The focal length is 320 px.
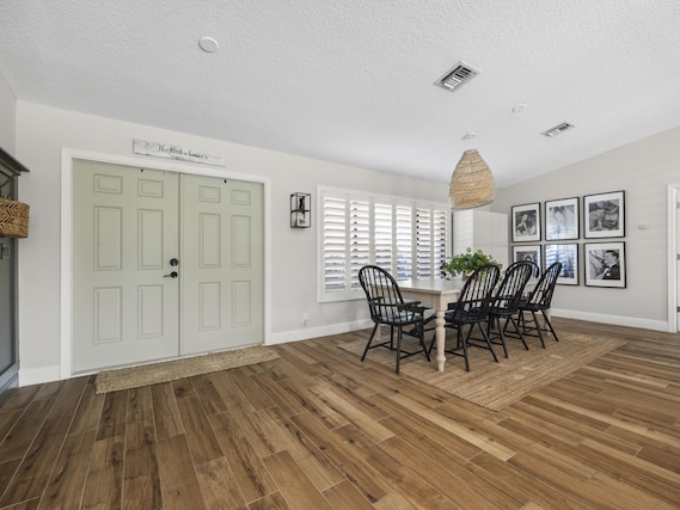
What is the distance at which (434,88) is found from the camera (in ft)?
9.94

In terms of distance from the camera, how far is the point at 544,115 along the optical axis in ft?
12.4

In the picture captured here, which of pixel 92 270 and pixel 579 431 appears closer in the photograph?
pixel 579 431

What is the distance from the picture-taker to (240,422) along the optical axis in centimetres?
209

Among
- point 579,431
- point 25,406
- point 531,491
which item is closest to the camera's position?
point 531,491

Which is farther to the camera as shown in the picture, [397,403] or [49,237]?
[49,237]

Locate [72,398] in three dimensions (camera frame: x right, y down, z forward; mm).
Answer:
(-2081, 1114, 2471)

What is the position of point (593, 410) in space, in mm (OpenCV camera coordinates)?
(1765, 1083, 2215)

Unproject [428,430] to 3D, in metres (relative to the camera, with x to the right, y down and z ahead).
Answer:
(0.55, 1.09, 1.97)

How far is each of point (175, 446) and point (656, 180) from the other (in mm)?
6474

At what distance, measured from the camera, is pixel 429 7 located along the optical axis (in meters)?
2.15

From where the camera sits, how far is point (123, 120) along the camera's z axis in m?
3.10

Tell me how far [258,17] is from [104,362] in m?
3.25

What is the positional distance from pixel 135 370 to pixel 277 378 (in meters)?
1.40

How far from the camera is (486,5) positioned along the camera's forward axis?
85.7 inches

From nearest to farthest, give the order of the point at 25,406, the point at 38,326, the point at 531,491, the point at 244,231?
the point at 531,491 → the point at 25,406 → the point at 38,326 → the point at 244,231

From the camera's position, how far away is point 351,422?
2072 mm

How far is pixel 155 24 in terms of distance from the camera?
2093 mm

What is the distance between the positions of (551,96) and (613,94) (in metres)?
0.76

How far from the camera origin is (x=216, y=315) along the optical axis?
11.8 feet

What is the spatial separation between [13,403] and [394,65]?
3973 mm

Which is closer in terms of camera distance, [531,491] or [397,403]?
[531,491]

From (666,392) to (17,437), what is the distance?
454cm
